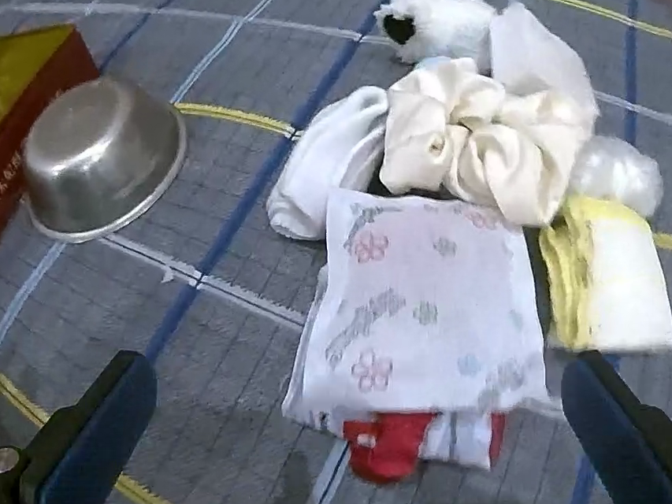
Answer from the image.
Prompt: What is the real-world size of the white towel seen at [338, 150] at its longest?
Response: 8.8 cm

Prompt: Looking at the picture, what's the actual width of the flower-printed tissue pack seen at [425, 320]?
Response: 8.0 cm

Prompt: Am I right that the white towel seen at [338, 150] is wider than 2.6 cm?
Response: yes

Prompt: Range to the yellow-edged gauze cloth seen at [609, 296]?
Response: 19.2 cm

